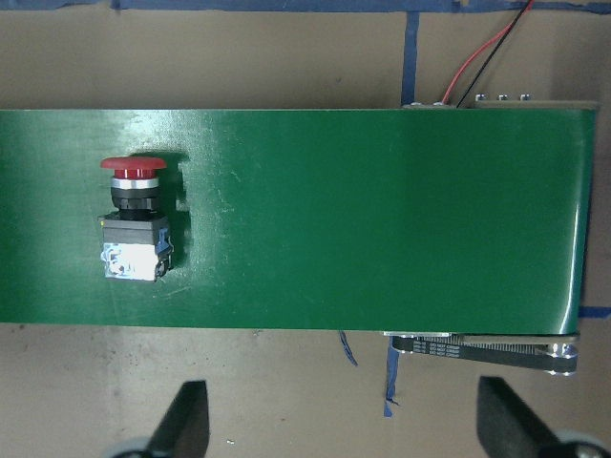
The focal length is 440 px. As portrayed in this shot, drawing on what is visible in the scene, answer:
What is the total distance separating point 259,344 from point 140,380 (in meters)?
0.113

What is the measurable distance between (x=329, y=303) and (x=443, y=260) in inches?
3.24

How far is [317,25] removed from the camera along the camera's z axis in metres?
0.348

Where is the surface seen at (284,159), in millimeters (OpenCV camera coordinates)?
(-15, -46, 296)

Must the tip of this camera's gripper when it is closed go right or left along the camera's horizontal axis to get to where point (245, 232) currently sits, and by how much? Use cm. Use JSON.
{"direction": "left", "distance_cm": 5.4}

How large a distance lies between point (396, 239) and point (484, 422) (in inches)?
6.65

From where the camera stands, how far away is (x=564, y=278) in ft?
0.973

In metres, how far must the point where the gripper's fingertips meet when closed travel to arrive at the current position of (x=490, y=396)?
0.051

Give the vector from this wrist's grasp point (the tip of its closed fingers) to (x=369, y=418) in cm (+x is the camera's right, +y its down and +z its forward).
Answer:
(4.3, 10.9, 23.0)

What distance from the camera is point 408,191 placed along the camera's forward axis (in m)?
0.295

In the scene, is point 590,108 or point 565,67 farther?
point 565,67

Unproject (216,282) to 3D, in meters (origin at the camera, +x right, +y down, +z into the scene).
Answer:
(-0.064, 0.038, 0.309)

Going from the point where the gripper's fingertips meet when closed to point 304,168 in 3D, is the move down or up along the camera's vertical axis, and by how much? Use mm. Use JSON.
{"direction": "up", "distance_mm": 98}

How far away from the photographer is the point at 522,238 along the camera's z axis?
29.5cm

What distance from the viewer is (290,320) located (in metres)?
0.308

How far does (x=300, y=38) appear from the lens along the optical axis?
350mm

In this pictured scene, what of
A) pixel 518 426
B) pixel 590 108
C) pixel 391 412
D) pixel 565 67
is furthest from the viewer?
pixel 391 412

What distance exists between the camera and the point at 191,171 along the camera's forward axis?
301 millimetres

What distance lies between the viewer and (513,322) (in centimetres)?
30.0

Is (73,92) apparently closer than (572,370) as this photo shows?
No

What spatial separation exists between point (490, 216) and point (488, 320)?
7.1 cm

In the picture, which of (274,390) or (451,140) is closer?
(451,140)

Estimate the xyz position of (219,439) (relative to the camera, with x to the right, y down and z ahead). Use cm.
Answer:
(-8.0, 19.0, 40.1)

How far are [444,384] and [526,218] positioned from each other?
0.555 ft

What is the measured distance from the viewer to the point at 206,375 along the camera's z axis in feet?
1.291

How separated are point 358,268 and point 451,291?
6.4 centimetres

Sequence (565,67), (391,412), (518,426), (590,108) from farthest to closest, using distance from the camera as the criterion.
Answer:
1. (391,412)
2. (565,67)
3. (590,108)
4. (518,426)
